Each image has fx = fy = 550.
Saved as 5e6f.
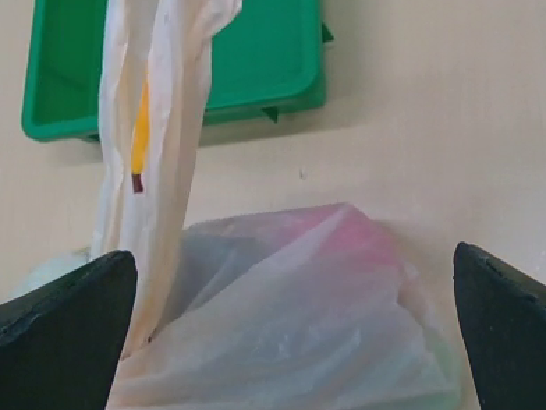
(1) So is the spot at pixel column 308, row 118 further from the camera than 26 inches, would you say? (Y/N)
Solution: N
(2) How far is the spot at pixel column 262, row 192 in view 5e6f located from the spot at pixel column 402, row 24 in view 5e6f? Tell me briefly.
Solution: Close to 6.4 inches.
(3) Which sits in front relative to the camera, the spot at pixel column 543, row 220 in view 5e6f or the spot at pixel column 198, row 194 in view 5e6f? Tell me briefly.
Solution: Going with the spot at pixel column 543, row 220 in view 5e6f.
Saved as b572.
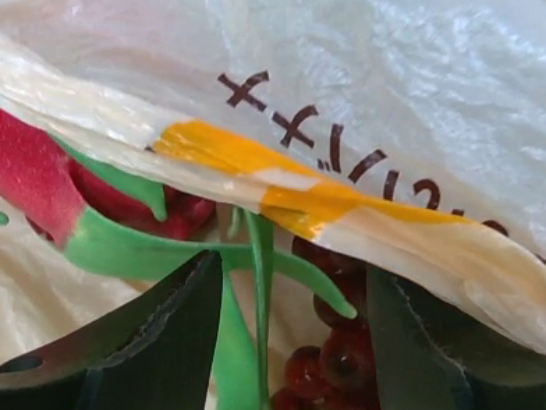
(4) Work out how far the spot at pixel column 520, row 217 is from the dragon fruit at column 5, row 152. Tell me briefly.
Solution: I get 5.0 inches.
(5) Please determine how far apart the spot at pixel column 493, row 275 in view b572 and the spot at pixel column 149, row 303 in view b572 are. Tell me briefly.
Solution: I get 2.6 inches.
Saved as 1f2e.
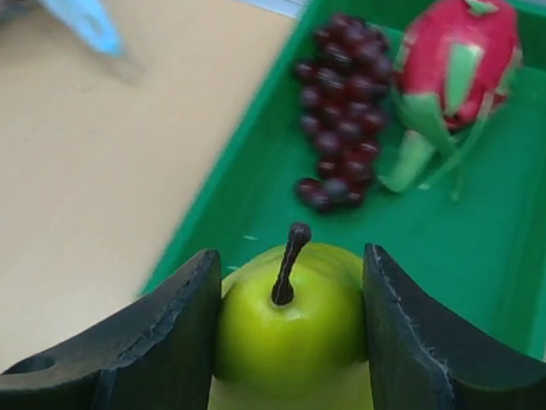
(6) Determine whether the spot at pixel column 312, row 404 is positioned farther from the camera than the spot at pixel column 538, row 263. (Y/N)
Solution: N
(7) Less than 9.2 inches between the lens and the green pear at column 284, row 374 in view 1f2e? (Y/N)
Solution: Y
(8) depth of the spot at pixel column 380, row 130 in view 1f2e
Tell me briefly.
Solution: The depth is 16.8 inches.
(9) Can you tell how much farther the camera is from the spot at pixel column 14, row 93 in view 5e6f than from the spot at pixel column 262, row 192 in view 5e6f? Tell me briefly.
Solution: The spot at pixel column 14, row 93 in view 5e6f is farther by 5.3 inches.
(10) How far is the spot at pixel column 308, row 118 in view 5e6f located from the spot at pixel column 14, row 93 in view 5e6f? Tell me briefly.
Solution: My estimate is 12.3 inches.
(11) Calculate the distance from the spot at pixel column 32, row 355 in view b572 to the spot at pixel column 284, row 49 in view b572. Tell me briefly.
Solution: Roughly 3.1 inches in a straight line.
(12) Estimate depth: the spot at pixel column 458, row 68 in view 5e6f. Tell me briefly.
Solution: It's roughly 14.7 inches from the lens.
